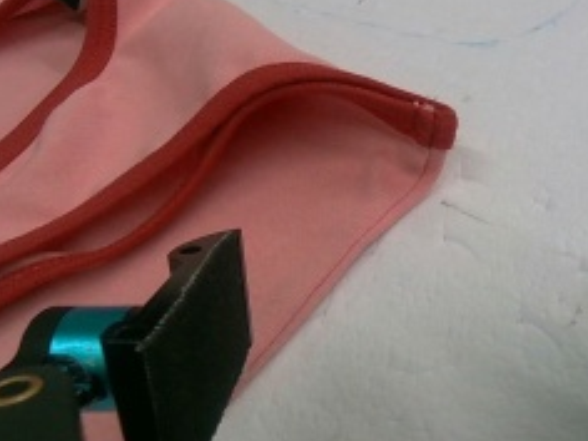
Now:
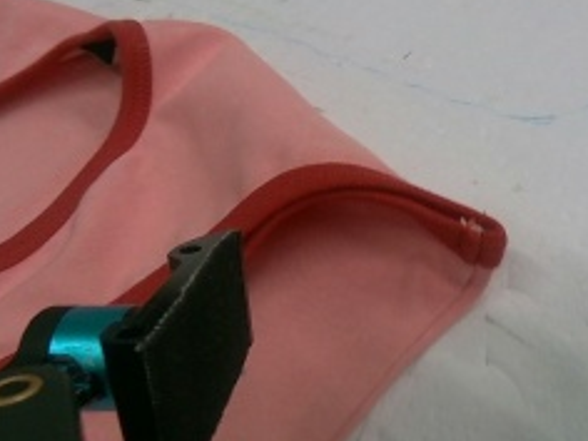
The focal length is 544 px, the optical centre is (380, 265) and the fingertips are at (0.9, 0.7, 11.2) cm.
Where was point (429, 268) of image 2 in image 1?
[387, 161]
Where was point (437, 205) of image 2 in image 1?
[392, 93]
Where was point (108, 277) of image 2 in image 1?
[75, 188]
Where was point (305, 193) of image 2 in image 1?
[268, 86]
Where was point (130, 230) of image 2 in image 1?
[97, 149]
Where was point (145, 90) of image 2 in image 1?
[111, 24]
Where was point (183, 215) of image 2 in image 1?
[148, 130]
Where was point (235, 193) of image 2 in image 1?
[200, 99]
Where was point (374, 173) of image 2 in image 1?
[333, 70]
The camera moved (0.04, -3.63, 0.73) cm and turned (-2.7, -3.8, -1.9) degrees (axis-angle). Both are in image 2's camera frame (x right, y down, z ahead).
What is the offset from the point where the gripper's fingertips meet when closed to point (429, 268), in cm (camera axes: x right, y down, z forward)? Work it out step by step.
Same point in image 1: (387, 161)
Lens distortion: small
Without the rotation = (387, 161) rotated by (2.7, 3.8, 1.9) degrees = (427, 135)
Shift in y = 135 − 268 = -133 px
Pixels from centre = 135 − 265 = -130 px
Depth = (focal length × move down − pixels from centre × move ahead) / shift = (544 × (-3.63) − (-130) × 0.73) / (-133) = (-1974.72 − (-94.9)) / (-133) = -1879.82 / (-133) = 14.1 cm
Right of the camera = (x − centre x) × depth / focal length = (429 − 380) × 14.1 / 544 = 1.3 cm
Down from the camera = (y − centre y) × depth / focal length = (268 − 265) × 14.1 / 544 = 0.1 cm
Offset = (right, down, depth) − fingertips = (1.3, 0.1, 14.1) − (0.9, 0.7, 11.2) = (0.4, -0.6, 2.9) cm
Between the fingers? no
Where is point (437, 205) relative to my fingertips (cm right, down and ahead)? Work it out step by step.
Same point in image 1: (392, 93)
Lens distortion: small
Without the rotation = (392, 93) rotated by (2.7, 3.8, 1.9) degrees = (435, 65)
Shift in y = 65 − 205 = -140 px
Pixels from centre = 65 − 265 = -200 px
Depth = (focal length × move down − pixels from centre × move ahead) / shift = (544 × (-3.63) − (-200) × 0.73) / (-140) = (-1974.72 − (-146)) / (-140) = -1828.72 / (-140) = 13.1 cm
Right of the camera = (x − centre x) × depth / focal length = (437 − 380) × 13.1 / 544 = 1.4 cm
Down from the camera = (y − centre y) × depth / focal length = (205 − 265) × 13.1 / 544 = -1.4 cm
Offset = (right, down, depth) − fingertips = (1.4, -1.4, 13.1) − (0.9, 0.7, 11.2) = (0.5, -2.1, 1.9) cm
Between the fingers? no
